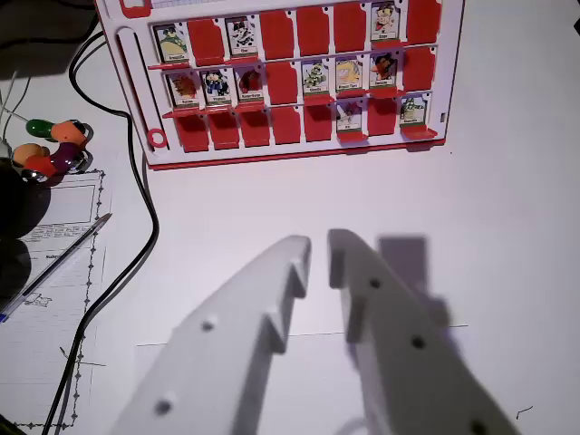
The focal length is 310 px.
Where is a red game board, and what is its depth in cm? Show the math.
Pixel: (290, 81)
Endpoints: (121, 84), (452, 84)
Apparent size = 452 − 121 = 331 px
True size ≈ 30.4 cm
Depth = focal length × true size ÷ apparent size = 310 × 30.4 ÷ 331 = 28.5 cm
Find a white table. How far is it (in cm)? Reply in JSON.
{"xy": [507, 208], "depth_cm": 30.5}
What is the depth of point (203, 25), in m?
0.269
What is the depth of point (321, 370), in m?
0.272
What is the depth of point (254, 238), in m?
0.309
